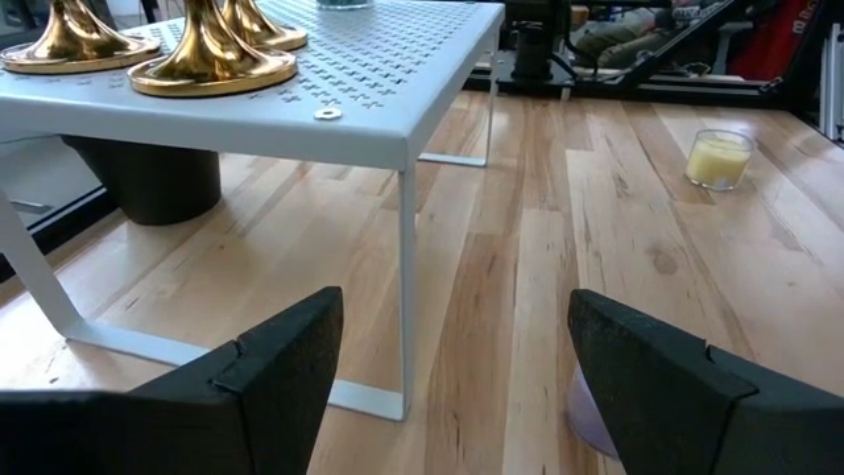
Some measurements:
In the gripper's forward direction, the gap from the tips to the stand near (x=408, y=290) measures 7.2 centimetres.
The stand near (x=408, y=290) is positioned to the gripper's left.
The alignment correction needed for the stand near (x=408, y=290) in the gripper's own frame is 1.8 centimetres to the left and 2.8 centimetres down.
